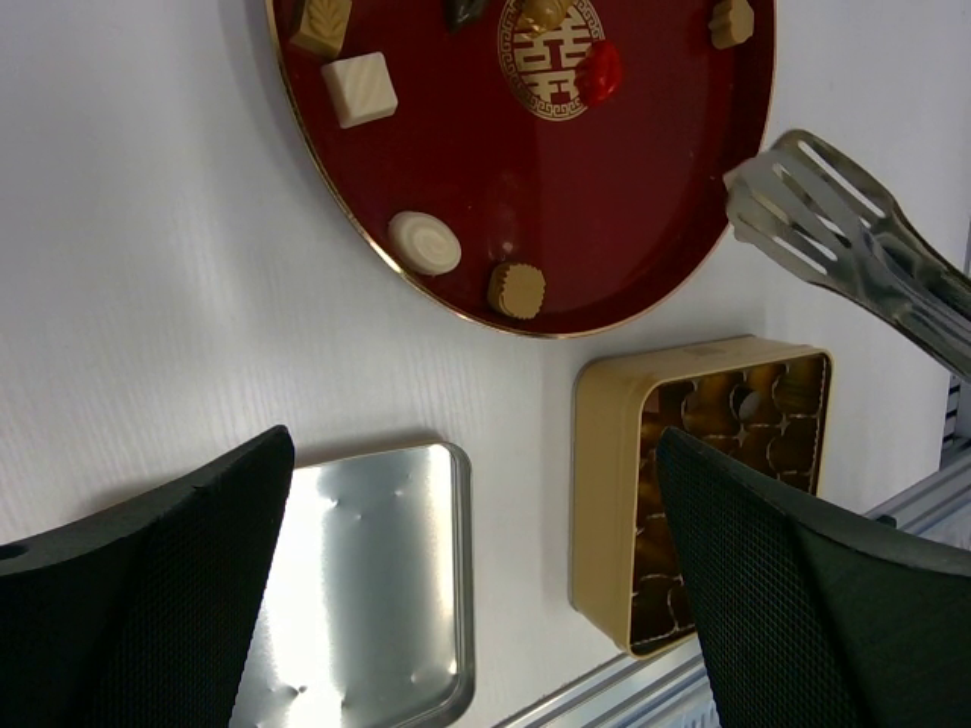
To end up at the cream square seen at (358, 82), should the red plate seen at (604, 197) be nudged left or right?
left
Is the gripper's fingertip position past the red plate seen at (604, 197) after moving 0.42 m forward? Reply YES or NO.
YES
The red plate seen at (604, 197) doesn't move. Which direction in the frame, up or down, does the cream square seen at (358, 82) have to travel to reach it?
down
